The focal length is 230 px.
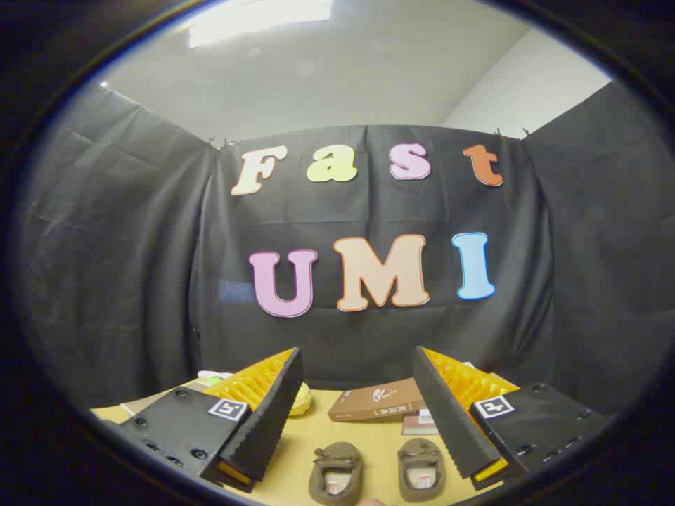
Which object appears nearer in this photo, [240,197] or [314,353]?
[314,353]

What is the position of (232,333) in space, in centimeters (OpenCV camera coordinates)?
(-49.4, 41.2, 92.5)

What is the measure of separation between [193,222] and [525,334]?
169.4cm

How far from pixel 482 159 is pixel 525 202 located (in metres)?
0.352

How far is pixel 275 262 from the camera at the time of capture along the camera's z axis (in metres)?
0.983

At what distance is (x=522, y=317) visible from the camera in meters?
0.698

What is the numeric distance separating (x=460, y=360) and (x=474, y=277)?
40.0 cm

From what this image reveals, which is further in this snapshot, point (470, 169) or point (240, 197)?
point (240, 197)

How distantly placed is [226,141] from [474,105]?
88.06 inches

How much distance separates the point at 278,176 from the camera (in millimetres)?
1121

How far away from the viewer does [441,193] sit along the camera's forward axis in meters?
0.947

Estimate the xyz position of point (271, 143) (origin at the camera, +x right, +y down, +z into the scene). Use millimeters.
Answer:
(-412, -750, 1207)

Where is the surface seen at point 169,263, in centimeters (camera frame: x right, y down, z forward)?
(-81.9, 4.4, 89.7)

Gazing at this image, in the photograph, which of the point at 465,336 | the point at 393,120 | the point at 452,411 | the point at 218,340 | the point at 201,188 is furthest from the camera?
the point at 393,120

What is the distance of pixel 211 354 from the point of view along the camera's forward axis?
2.912 feet

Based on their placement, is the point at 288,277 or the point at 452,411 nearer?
the point at 452,411

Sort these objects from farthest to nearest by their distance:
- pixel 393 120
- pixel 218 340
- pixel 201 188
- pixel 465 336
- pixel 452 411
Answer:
1. pixel 393 120
2. pixel 201 188
3. pixel 218 340
4. pixel 465 336
5. pixel 452 411

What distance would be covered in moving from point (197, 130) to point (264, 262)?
123.6cm

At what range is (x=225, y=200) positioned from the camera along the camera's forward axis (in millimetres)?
1127

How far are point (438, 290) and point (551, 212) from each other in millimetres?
760

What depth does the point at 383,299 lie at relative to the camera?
86.7 centimetres

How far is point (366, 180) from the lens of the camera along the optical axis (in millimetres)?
1019

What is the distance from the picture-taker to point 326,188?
1046 mm
